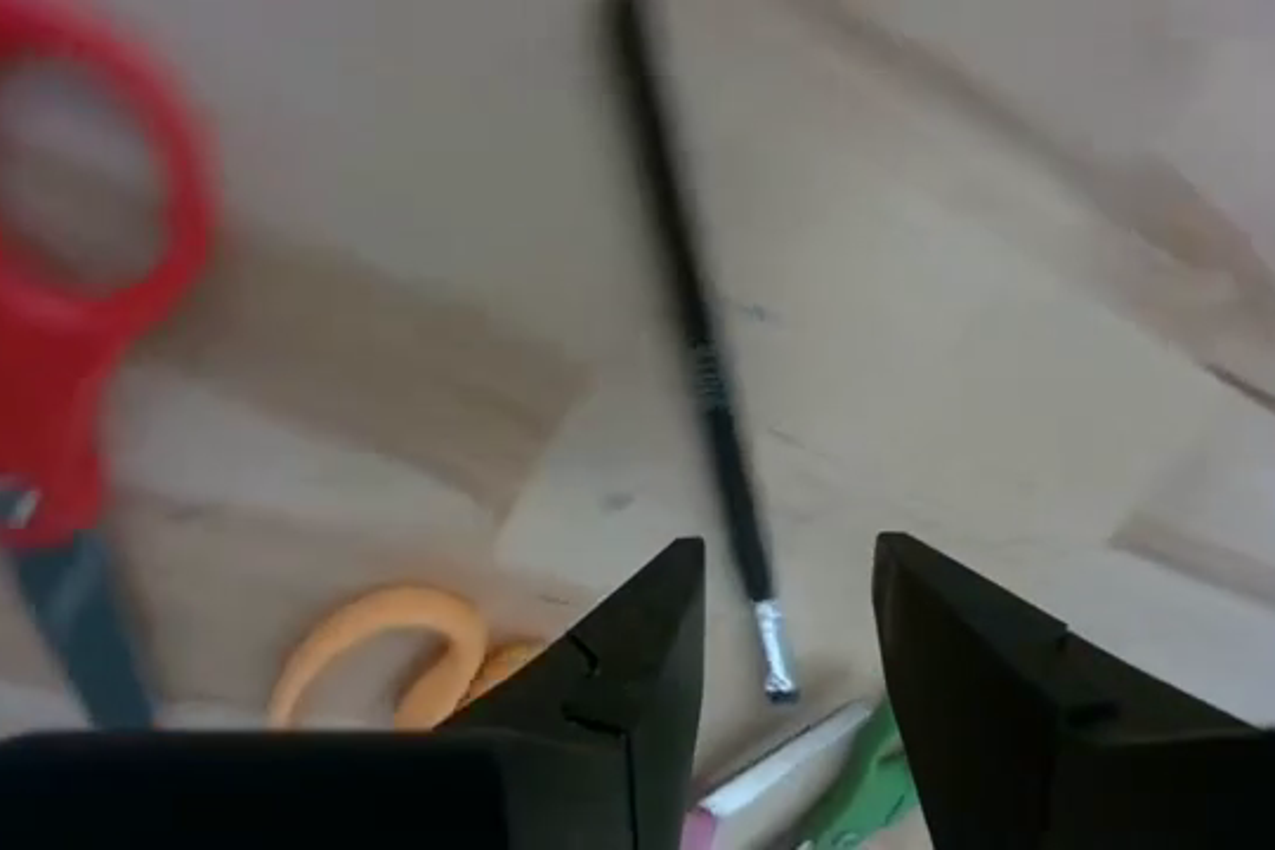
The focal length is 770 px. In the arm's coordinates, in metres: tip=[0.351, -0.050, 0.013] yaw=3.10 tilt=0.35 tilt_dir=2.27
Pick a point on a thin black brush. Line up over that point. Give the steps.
Thin black brush: at (697, 355)
Going straight down, the gripper lands at: (740, 451)
Offset right in the picture ~ -0.008 m
Offset up in the picture ~ 0.020 m
Picture right, in the arm's axes = (cos(yaw), sin(yaw)) = (cos(3.10), sin(3.10)) = (-0.999, 0.042)
Picture up, in the arm's axes = (-sin(yaw), cos(yaw)) = (-0.042, -0.999)
Move = offset right * picture right + offset up * picture up = -0.008 * (-0.999, 0.042) + 0.020 * (-0.042, -0.999) = (0.007, -0.020) m
Goal = tip + move = (0.351, -0.050) + (0.007, -0.020) = (0.358, -0.070) m
Length of the move = sqrt(0.007**2 + (-0.020)**2) = 0.021 m
Already lined up (within 0.02 m)? 0.021 >= 0.02, so no
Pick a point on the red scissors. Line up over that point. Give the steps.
Red scissors: at (57, 239)
Going straight down, the gripper lands at: (740, 451)
Offset right in the picture ~ -0.084 m
Offset up in the picture ~ 0.047 m
Picture right, in the arm's axes = (cos(yaw), sin(yaw)) = (cos(3.10), sin(3.10)) = (-0.999, 0.042)
Picture up, in the arm's axes = (-sin(yaw), cos(yaw)) = (-0.042, -0.999)
Move = offset right * picture right + offset up * picture up = -0.084 * (-0.999, 0.042) + 0.047 * (-0.042, -0.999) = (0.082, -0.050) m
Goal = tip + move = (0.351, -0.050) + (0.082, -0.050) = (0.433, -0.100) m
Length of the move = sqrt(0.082**2 + (-0.050)**2) = 0.096 m
Already lined up (within 0.02 m)? 0.096 >= 0.02, so no
